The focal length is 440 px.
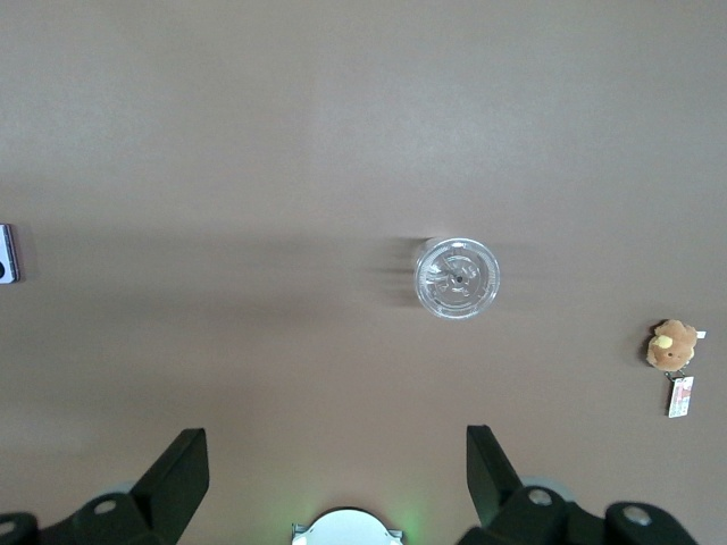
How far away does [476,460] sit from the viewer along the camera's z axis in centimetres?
14.1

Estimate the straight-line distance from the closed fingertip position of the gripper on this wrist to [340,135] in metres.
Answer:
0.51

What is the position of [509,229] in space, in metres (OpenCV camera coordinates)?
(0.206, -0.064, 0.634)

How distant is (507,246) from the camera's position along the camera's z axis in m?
0.64

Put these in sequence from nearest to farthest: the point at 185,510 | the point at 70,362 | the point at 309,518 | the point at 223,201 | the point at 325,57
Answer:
the point at 185,510 → the point at 325,57 → the point at 223,201 → the point at 70,362 → the point at 309,518

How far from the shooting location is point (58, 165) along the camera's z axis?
23.97 inches

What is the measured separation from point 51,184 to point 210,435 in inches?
17.38

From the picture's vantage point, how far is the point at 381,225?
0.63 m

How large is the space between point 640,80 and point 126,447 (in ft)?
3.10

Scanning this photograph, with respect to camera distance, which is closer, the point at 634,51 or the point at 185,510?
the point at 185,510

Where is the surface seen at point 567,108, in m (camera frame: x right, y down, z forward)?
(0.275, -0.227, 0.597)

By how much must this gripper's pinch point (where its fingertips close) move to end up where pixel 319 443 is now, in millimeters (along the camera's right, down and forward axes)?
(-64, 214, 545)

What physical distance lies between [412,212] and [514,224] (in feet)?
0.48

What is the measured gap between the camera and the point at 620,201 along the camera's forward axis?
626 mm

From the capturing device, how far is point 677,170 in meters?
0.62

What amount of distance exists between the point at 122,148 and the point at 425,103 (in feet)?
1.39

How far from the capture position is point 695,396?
695mm

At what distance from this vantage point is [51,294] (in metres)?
0.65

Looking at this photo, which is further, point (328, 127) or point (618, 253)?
point (618, 253)

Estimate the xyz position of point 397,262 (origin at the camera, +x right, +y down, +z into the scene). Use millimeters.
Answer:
(45, -17, 644)

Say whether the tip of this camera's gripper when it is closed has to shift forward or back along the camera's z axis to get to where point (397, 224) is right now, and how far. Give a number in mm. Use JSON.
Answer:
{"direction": "forward", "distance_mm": 467}

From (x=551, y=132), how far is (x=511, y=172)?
0.07m

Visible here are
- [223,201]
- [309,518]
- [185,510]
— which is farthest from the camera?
[309,518]

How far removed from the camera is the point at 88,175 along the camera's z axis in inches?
24.11

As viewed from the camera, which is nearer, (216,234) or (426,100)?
(426,100)

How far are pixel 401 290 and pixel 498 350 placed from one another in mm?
178

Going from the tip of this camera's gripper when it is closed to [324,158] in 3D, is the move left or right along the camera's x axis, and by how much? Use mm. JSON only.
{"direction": "left", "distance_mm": 48}
